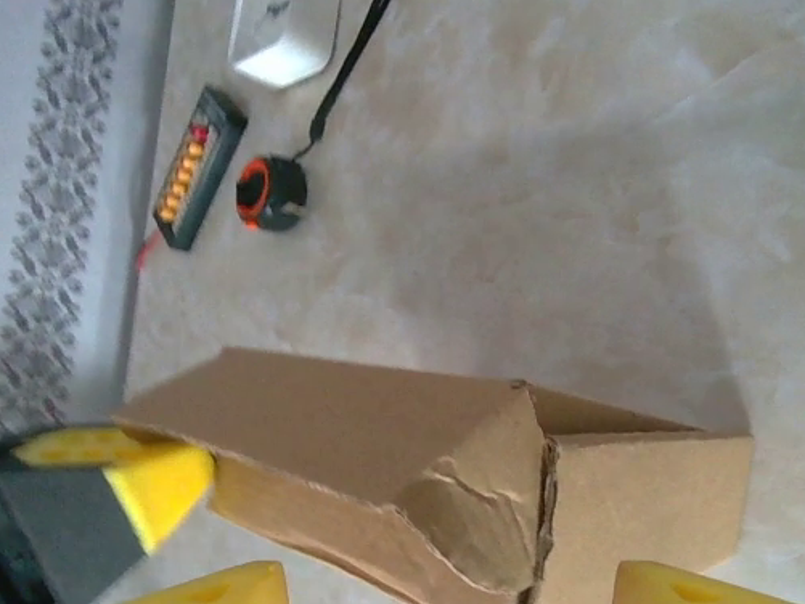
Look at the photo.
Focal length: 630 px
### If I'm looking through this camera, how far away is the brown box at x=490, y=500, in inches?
5.5

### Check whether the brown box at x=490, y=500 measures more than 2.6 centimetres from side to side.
yep

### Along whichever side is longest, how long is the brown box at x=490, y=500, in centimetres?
22.0

